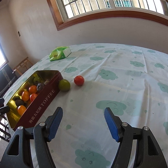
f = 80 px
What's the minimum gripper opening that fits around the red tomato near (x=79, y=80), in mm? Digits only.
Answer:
31
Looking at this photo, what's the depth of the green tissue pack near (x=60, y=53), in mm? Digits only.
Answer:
442
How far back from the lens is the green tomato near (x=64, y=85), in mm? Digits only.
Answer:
223
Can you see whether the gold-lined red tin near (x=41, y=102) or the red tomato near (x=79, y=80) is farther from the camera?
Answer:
red tomato
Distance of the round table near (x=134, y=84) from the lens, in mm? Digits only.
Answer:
192
